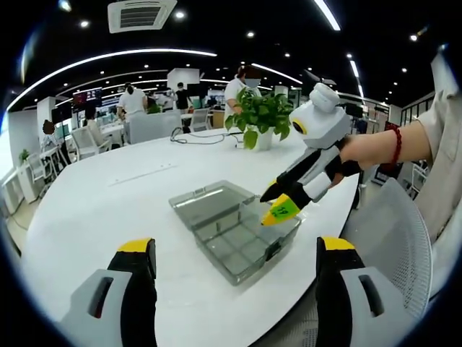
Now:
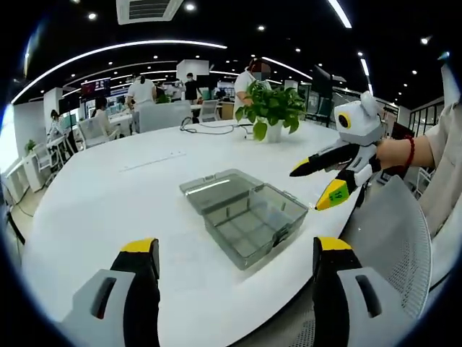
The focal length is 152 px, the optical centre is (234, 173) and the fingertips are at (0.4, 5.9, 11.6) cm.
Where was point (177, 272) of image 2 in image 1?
[170, 291]
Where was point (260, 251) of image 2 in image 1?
[252, 266]
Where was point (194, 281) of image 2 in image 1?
[187, 299]
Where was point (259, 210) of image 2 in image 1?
[250, 222]
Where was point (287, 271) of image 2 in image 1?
[282, 285]
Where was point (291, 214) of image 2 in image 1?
[284, 226]
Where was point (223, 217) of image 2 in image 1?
[213, 233]
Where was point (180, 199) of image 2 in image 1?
[170, 214]
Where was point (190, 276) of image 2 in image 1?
[182, 293]
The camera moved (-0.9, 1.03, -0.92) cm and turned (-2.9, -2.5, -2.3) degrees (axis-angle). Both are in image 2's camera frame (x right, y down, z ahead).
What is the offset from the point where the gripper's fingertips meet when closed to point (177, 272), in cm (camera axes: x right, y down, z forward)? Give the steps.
In image 1: (170, 291)
Lens distortion: too large to triangulate
Estimated depth: about 17.9 cm
Right of the camera: about -8.4 cm
Down from the camera: about 14.8 cm
Offset = (right, down, depth) - fingertips = (-8.4, 14.8, 17.9) - (0.4, 5.9, 11.6) = (-8.8, 8.9, 6.3) cm
Would the fingertips close on that exact spot? no
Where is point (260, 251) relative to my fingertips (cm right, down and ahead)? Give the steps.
In image 1: (252, 266)
Lens distortion: too large to triangulate
Estimated depth: about 18.6 cm
Right of the camera: about 3.5 cm
Down from the camera: about 10.6 cm
Offset = (right, down, depth) - fingertips = (3.5, 10.6, 18.6) - (0.4, 5.9, 11.6) = (3.1, 4.7, 7.0) cm
Would the fingertips close on that exact spot? no
